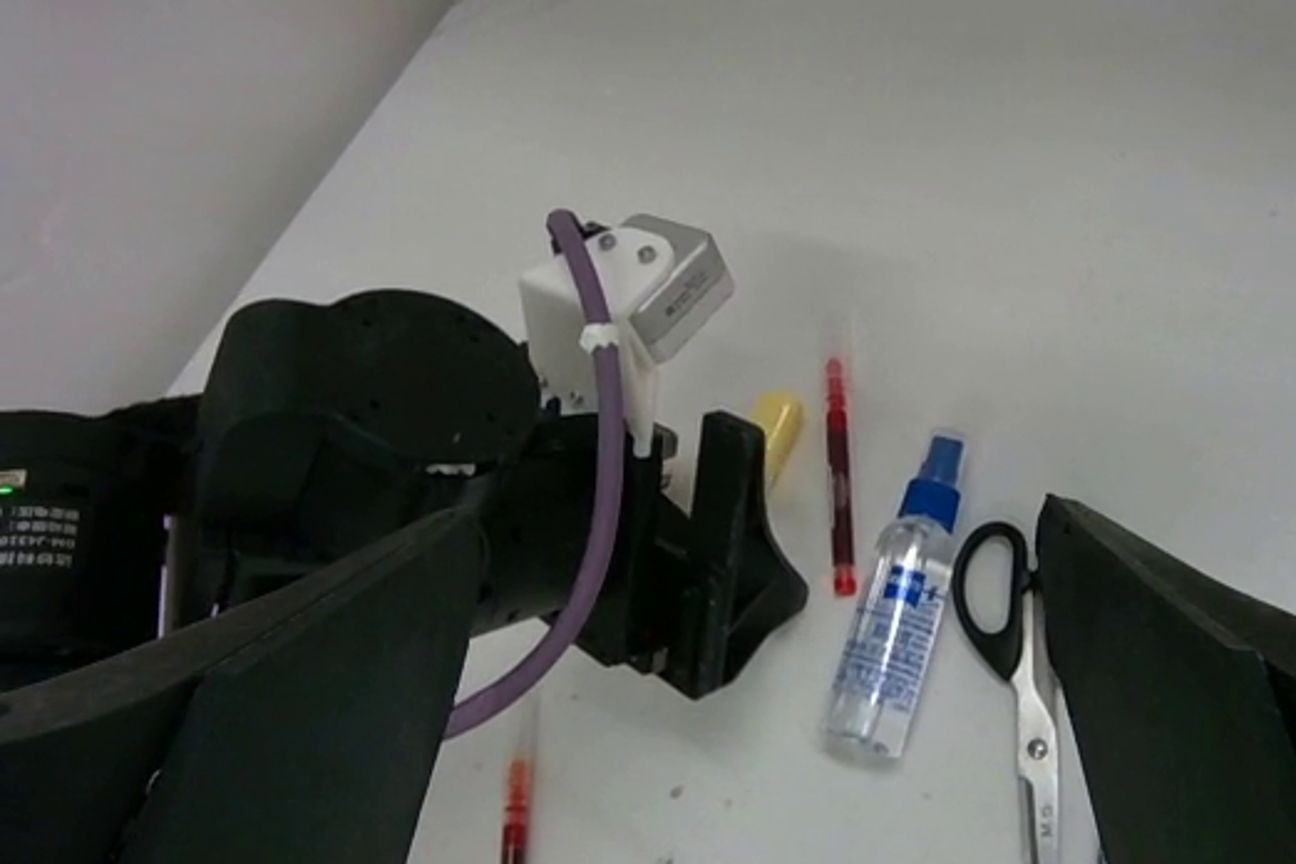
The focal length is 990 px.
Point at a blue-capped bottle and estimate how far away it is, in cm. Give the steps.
Pixel: (877, 684)
Opposite edges: (867, 583), (944, 605)
Span in the image = √((944 − 867)² + (605 − 583)²) = 80 px
Real span ≈ 3.0 cm
Distance from the camera = focal length × real span ÷ span in the image = 990 × 3.0 ÷ 80 = 37.1 cm
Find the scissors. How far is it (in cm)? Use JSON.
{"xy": [1016, 654], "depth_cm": 36.5}
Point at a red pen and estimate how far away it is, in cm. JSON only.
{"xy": [845, 577], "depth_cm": 41.1}
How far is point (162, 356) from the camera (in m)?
0.72
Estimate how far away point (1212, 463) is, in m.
0.37
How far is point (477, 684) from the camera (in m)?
0.47
